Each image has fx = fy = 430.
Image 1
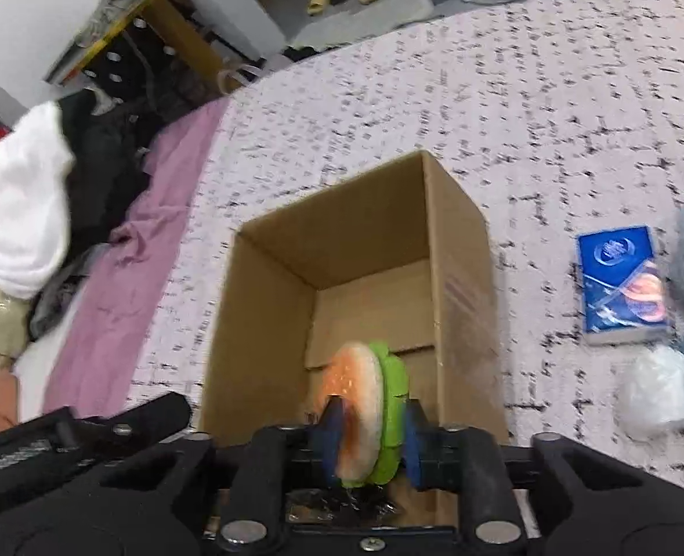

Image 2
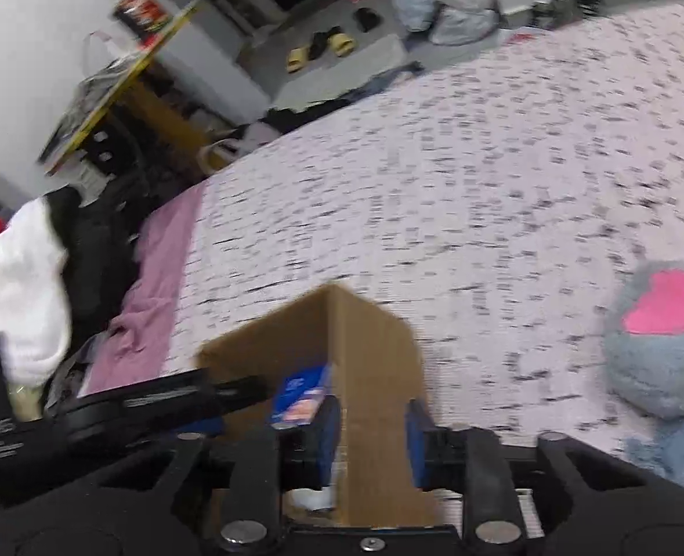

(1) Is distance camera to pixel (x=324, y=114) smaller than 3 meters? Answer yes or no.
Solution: yes
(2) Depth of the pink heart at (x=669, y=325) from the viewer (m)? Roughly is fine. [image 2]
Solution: 0.17 meters
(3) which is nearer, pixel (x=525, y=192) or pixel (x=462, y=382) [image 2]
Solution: pixel (x=462, y=382)
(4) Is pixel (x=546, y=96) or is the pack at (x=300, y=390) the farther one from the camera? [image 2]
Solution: pixel (x=546, y=96)
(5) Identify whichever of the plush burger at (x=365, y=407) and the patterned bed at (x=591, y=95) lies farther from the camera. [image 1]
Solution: the patterned bed
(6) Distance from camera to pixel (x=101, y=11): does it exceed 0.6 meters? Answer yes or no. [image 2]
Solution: yes
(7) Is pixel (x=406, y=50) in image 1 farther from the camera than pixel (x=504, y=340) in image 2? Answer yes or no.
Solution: yes
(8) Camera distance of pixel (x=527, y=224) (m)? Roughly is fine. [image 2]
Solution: 0.33 meters
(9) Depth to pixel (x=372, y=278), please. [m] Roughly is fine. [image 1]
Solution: 0.33 meters
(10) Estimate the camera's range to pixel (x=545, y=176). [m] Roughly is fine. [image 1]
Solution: 0.31 meters
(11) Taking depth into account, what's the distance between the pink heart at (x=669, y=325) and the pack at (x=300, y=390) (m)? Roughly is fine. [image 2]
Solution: 0.26 meters
